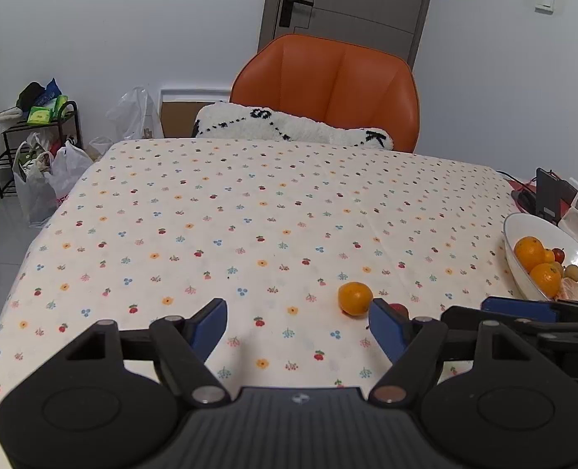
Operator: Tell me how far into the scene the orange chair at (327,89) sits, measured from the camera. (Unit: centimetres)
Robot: 73.7cm
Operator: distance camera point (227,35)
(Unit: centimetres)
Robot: 128.7cm
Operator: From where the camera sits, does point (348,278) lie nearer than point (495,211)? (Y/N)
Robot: Y
